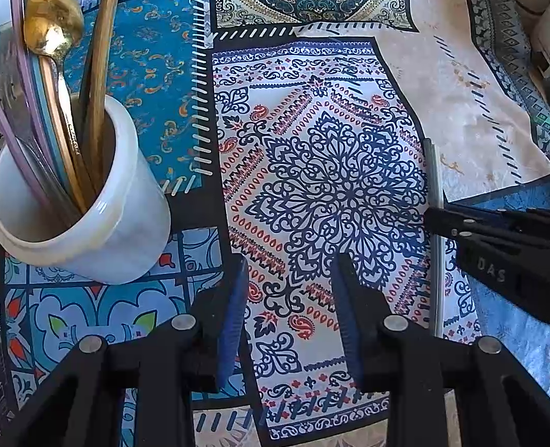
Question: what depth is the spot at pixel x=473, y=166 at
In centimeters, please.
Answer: 23.9cm.

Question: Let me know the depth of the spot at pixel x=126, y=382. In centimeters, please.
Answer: 6.9cm.

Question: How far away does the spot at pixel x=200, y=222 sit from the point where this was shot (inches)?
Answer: 8.4in.

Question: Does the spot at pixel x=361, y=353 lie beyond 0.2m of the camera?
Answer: No.

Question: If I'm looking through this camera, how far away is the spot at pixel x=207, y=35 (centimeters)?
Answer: 27.1cm.

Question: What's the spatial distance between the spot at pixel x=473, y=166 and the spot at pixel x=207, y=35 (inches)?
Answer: 11.2in.

